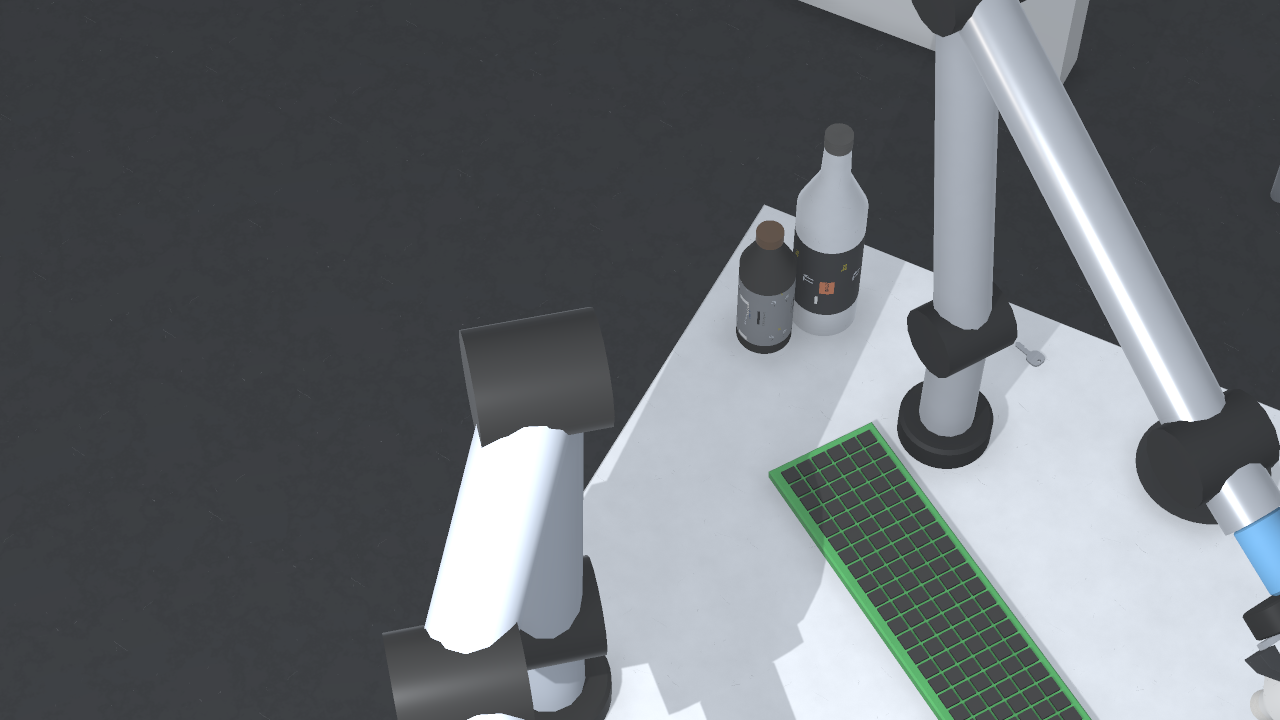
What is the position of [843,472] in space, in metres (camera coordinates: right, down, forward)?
(0.216, 0.120, 2.621)

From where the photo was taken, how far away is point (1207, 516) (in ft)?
8.511

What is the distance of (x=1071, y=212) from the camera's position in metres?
2.139

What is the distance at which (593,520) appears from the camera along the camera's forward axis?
2.608 meters

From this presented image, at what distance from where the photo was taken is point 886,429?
267.3 cm

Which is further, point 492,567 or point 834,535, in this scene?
point 834,535

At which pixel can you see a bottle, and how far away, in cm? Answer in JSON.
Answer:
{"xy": [830, 240], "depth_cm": 260.4}

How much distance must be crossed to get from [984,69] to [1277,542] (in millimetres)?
481

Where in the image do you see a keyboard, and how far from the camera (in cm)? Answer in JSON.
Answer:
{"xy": [920, 585], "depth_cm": 254.5}

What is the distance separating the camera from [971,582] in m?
2.544

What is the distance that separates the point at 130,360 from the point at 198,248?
8.85 inches

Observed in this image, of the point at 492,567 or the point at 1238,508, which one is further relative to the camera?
the point at 1238,508

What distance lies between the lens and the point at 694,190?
3849 millimetres

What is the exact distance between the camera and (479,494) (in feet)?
6.261

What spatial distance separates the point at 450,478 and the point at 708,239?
0.576m

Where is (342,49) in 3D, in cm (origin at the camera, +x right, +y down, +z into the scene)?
(-48.6, -50.7, 402.1)

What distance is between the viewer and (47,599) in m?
3.431

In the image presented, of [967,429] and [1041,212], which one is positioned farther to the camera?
[1041,212]

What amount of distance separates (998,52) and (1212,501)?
430 millimetres
